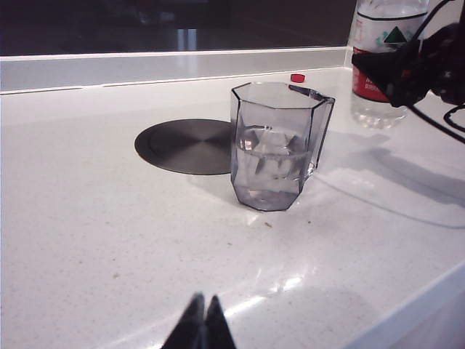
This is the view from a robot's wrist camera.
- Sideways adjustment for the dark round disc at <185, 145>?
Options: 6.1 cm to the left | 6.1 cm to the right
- 6.1 cm to the left
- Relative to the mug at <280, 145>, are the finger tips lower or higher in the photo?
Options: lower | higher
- lower
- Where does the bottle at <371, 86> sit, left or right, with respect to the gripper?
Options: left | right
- right
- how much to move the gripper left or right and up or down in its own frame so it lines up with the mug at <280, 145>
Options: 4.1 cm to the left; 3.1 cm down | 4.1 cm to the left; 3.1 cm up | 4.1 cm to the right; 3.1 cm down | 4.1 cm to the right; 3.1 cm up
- 4.1 cm to the right; 3.1 cm down
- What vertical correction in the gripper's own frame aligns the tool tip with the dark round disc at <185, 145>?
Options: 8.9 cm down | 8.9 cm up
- 8.9 cm down
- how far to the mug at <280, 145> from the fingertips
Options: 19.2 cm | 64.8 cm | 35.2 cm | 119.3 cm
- 19.2 cm
